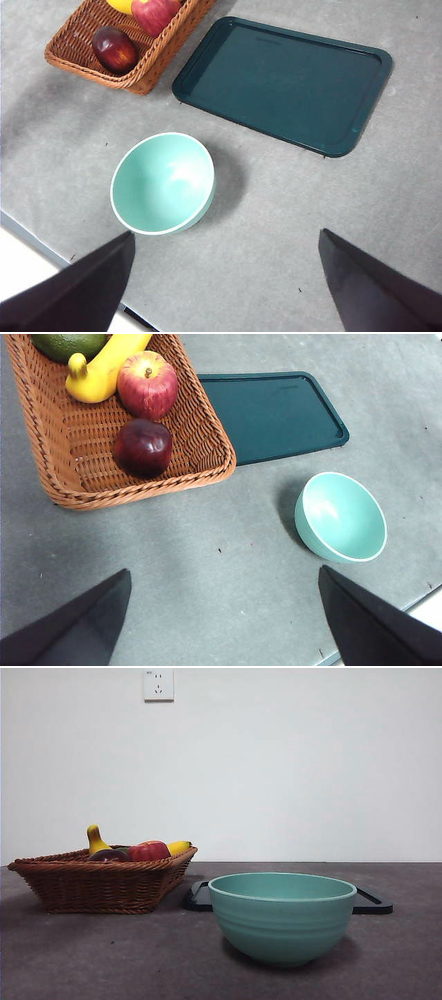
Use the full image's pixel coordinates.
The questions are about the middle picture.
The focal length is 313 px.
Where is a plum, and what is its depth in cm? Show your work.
Position in the image: (143, 447)
Edge pixels: (114, 440), (170, 456)
Size in the image = √((170 - 114)² + (456 - 440)²) = 58 px
Physical size ≈ 6.0 cm
Depth = focal length × physical size / size in the image = 313 × 6.0 / 58 = 32.4 cm
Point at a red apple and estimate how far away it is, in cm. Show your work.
Position in the image: (147, 384)
Edge pixels: (126, 408), (167, 363)
Size in the image = √((167 - 126)² + (408 - 363)²) = 61 px
Physical size ≈ 7.1 cm
Depth = focal length × physical size / size in the image = 313 × 7.1 / 61 = 36.4 cm
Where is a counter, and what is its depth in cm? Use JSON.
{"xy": [207, 596], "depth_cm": 33.8}
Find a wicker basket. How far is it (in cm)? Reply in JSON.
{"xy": [207, 444], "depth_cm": 37.8}
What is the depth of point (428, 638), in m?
0.07
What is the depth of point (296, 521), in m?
0.40
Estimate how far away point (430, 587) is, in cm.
45.6
